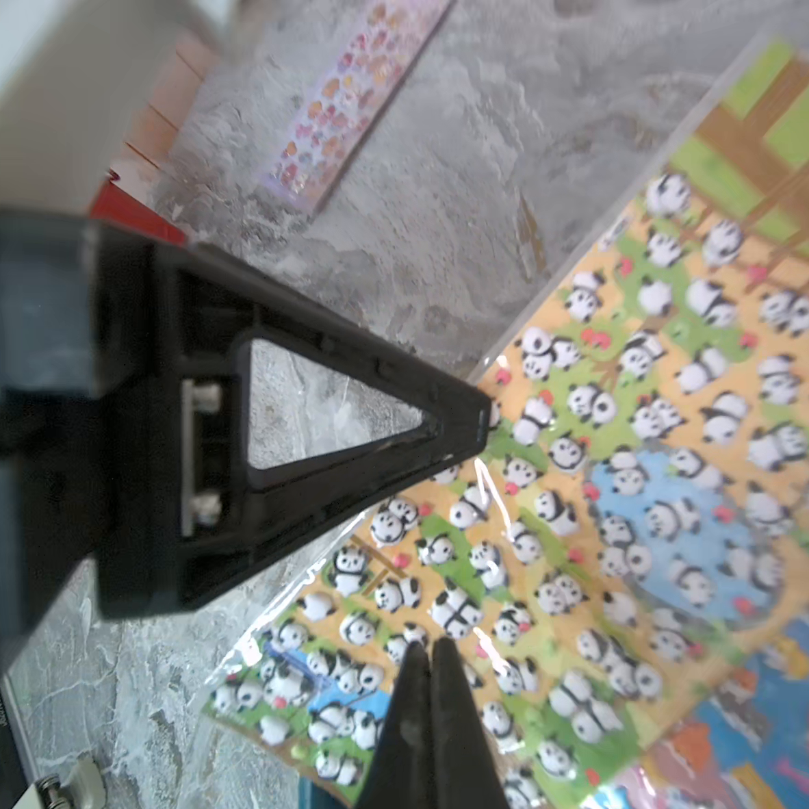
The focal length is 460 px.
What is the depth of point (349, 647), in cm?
13.2
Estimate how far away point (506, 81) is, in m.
0.285
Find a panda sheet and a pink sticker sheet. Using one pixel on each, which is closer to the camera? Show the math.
Panda sheet: at (786, 343), depth: about 11.9 cm
Pink sticker sheet: at (344, 104), depth: about 37.5 cm
Comparison: 11.9 < 37.5
Closer to the camera: panda sheet
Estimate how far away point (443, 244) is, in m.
0.272
